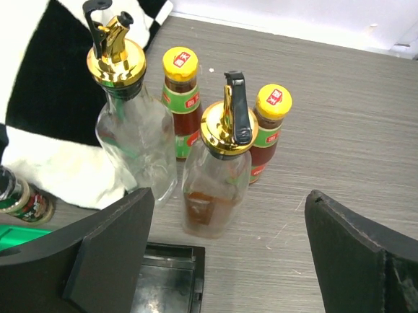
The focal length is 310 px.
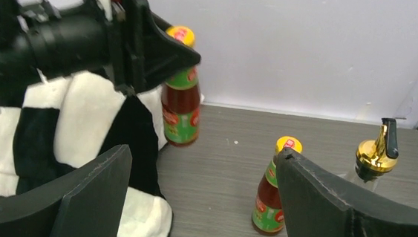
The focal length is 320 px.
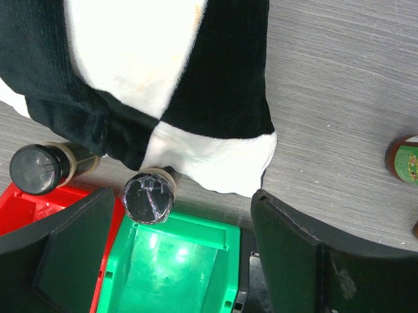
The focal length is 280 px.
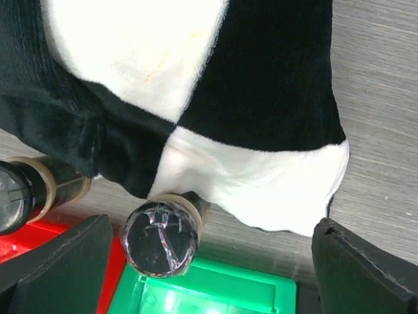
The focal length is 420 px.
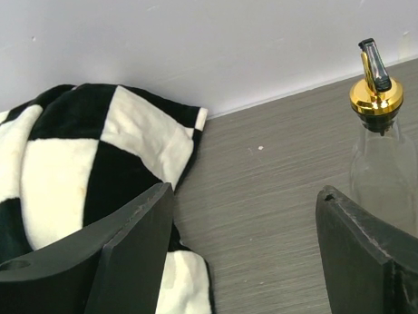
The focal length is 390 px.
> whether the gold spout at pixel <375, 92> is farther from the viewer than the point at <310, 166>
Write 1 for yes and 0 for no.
0
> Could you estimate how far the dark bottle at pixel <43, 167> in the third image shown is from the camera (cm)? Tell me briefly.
Its depth is about 20.6 centimeters.
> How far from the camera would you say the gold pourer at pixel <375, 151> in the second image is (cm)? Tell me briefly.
Roughly 29.8 centimeters from the viewpoint.
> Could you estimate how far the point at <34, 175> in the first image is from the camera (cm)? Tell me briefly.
Somewhere near 37.3 centimeters.
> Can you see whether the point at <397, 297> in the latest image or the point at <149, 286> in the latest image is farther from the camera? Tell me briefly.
The point at <149, 286> in the latest image.
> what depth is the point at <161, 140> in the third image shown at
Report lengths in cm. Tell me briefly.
I'd estimate 23.0 centimeters.
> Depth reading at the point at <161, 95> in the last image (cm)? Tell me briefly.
Looks like 71.8 centimeters.
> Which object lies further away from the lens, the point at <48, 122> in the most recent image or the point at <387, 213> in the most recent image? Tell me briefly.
It's the point at <48, 122> in the most recent image.
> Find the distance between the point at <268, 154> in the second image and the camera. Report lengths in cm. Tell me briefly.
Around 64.1 centimeters.
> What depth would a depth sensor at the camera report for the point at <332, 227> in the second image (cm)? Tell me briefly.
About 8.5 centimeters from the camera.
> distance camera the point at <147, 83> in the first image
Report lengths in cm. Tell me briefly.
I'd say 50.5 centimeters.
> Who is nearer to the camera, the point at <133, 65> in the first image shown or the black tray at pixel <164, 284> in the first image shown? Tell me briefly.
The point at <133, 65> in the first image shown sits closer.
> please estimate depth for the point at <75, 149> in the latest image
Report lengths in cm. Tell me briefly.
Its depth is about 51.6 centimeters.
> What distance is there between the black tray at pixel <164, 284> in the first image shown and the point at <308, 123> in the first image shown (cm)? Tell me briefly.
Around 32.1 centimeters, point to point.
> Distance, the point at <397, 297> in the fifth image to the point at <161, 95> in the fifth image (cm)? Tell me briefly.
67.5 centimeters
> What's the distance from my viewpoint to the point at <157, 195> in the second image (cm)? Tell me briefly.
That's 49.5 centimeters.
